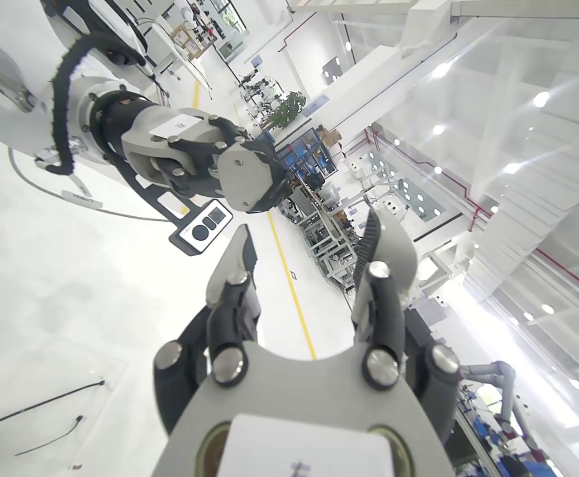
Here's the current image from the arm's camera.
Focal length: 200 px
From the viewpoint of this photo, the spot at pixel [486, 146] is 14 feet away.
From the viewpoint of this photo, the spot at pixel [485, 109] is 14 feet away.
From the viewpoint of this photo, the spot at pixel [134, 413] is 1 foot away.
